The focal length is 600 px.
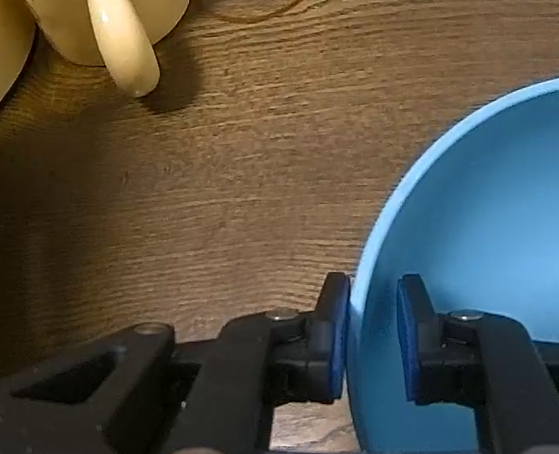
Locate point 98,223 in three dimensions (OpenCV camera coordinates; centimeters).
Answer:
(-9.0, 0.0, 29.1)

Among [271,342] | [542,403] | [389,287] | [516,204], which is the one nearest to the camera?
[542,403]

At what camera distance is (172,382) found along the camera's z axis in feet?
0.32

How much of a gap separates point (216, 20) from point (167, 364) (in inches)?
10.80

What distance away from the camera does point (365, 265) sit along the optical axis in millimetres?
145

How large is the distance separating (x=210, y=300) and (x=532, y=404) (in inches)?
8.07

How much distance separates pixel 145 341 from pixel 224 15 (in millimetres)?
274

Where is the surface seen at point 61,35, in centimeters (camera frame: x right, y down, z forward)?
(-12.3, -10.0, 30.7)

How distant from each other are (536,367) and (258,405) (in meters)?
0.04

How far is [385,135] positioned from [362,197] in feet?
0.11

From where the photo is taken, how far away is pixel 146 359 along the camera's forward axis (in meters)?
0.09

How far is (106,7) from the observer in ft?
0.84

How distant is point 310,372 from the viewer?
10.2 centimetres

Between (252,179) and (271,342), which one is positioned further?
(252,179)

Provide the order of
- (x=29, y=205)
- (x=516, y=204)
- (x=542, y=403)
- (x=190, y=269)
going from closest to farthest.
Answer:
(x=542, y=403) → (x=516, y=204) → (x=190, y=269) → (x=29, y=205)

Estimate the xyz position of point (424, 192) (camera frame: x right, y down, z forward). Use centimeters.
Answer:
(3.9, -0.9, 15.9)

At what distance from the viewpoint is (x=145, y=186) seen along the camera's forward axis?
0.29m

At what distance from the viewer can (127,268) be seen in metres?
0.28

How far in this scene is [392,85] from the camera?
0.971 feet

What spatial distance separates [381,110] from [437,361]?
0.684ft

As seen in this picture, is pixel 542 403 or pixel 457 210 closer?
pixel 542 403

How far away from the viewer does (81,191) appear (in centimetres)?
30.0

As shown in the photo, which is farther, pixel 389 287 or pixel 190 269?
pixel 190 269
